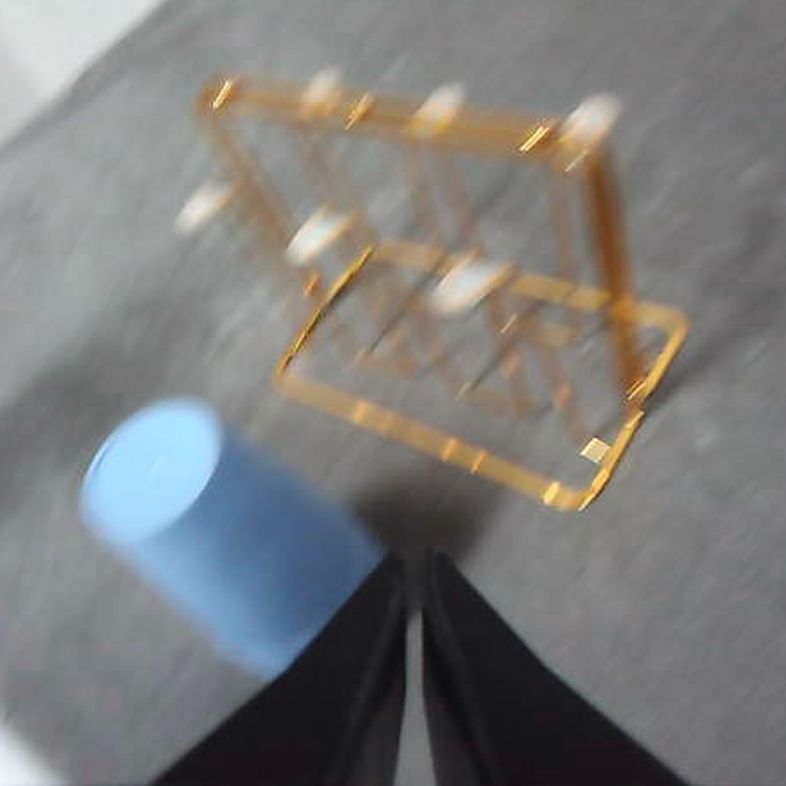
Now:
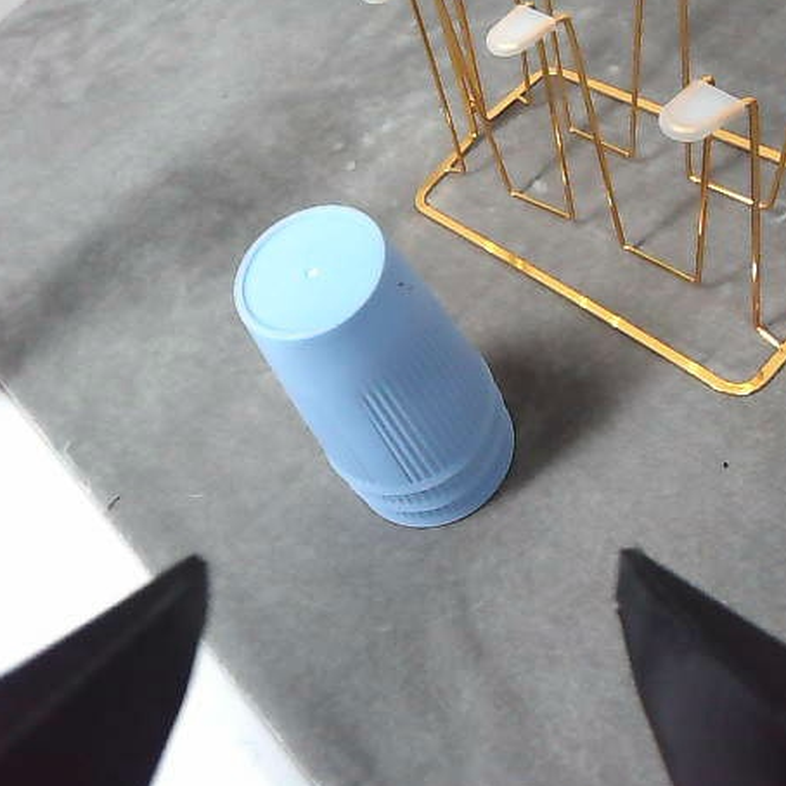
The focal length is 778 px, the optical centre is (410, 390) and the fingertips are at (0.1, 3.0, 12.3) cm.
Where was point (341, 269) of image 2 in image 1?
[179, 460]
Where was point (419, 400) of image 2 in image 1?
[285, 564]
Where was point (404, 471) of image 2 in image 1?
[286, 630]
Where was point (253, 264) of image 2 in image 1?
[100, 467]
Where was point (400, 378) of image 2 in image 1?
[260, 547]
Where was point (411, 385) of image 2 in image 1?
[273, 551]
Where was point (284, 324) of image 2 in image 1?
[133, 519]
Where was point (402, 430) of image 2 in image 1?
[274, 593]
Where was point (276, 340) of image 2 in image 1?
[130, 534]
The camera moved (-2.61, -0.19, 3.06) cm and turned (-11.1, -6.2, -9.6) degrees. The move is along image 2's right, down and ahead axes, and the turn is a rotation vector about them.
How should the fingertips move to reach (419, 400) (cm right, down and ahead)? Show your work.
In image 1: (285, 564)
Lens distortion: small
Corrected for the turn = (285, 564) rotated by (11.1, 6.2, 9.6) degrees = (358, 394)
Parallax in x = 358 - 419 = -61 px
Pixels from centre = 358 - 410 = -52 px
Depth = (focal length * move right - pixels from centre * move ahead) / parallax = (778 * (-2.61) - (-52) * 3.06) / (-61) = (-2030.58 - (-159.12)) / (-61) = -1871.46 / (-61) = 30.7 cm
Right of the camera = (x - centre x) * depth / focal length = (419 - 410) * 30.7 / 778 = 0.4 cm
Down from the camera = (y - centre y) * depth / focal length = (400 - 390) * 30.7 / 778 = 0.4 cm
Offset = (right, down, depth) - fingertips = (0.4, 0.4, 30.7) - (0.1, 3.0, 12.3) = (0.3, -2.6, 18.4) cm
Between the fingers? no
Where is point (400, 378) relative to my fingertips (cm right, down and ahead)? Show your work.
In image 1: (260, 547)
Lens distortion: small
Corrected for the turn = (260, 547) rotated by (11.1, 6.2, 9.6) degrees = (337, 374)
Parallax in x = 337 - 400 = -63 px
Pixels from centre = 337 - 410 = -73 px
Depth = (focal length * move right - pixels from centre * move ahead) / parallax = (778 * (-2.61) - (-73) * 3.06) / (-63) = (-2030.58 - (-223.38)) / (-63) = -1807.2 / (-63) = 28.7 cm
Right of the camera = (x - centre x) * depth / focal length = (400 - 410) * 28.7 / 778 = -0.4 cm
Down from the camera = (y - centre y) * depth / focal length = (378 - 390) * 28.7 / 778 = -0.4 cm
Offset = (right, down, depth) - fingertips = (-0.4, -0.4, 28.7) - (0.1, 3.0, 12.3) = (-0.5, -3.4, 16.4) cm
Between the fingers? no
